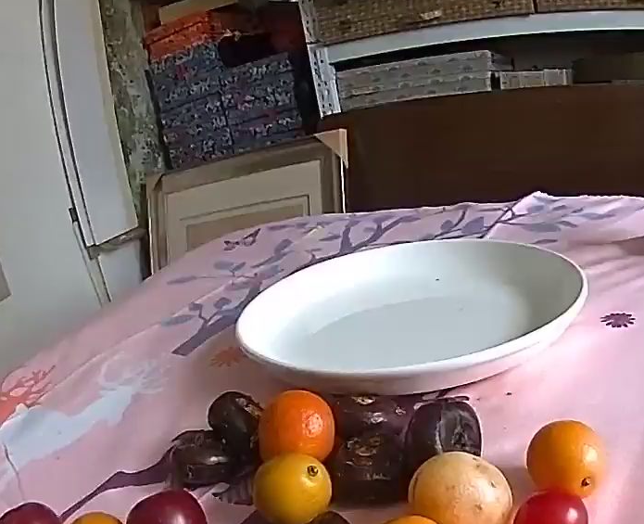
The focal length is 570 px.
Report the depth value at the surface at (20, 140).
138.2 centimetres.
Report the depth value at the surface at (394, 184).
139.4 centimetres.
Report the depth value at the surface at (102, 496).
30.5 centimetres.
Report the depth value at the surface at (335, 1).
133.8 centimetres.
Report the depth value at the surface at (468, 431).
25.4 centimetres.
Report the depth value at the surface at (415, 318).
43.2 centimetres.
